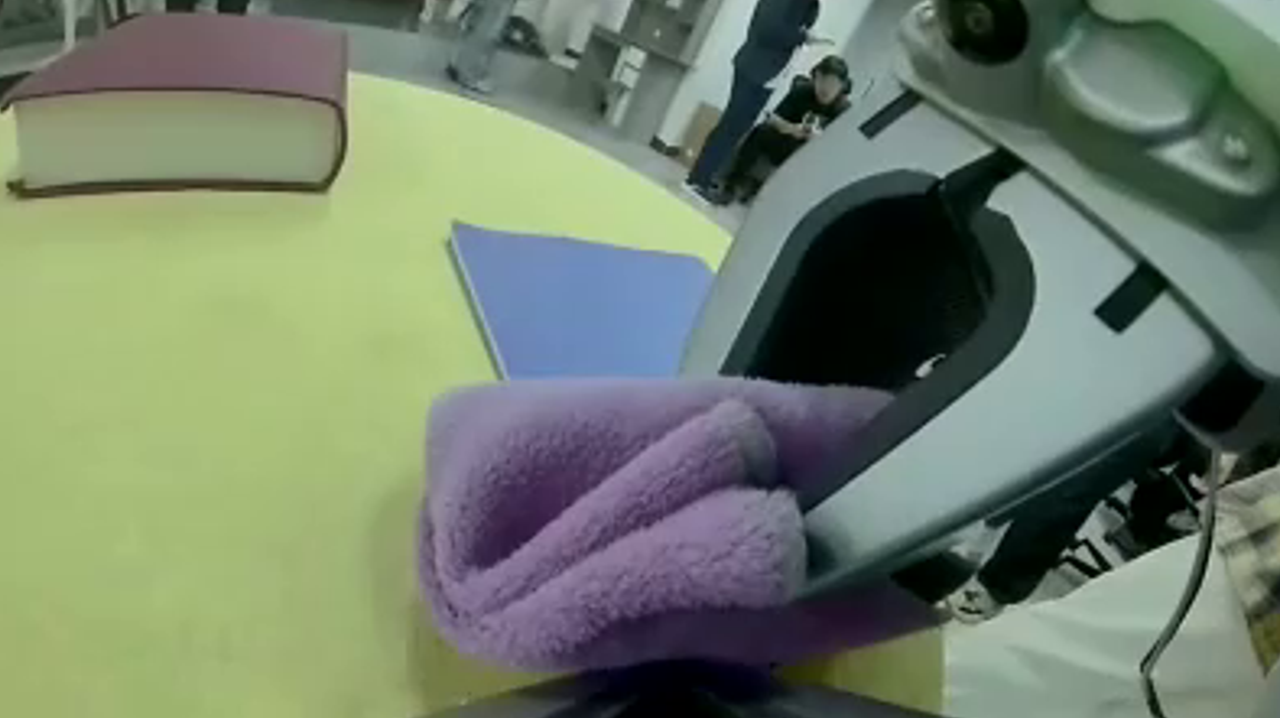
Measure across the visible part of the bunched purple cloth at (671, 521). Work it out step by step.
Physical size ~ 5.5 cm
Edge pixels: (666, 379), (676, 661)
Size in the image = sqrt((676 - 666)**2 + (661 - 379)**2) = 282 px
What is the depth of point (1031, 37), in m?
0.062
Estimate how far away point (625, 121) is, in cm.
383.0
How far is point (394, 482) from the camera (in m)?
0.114
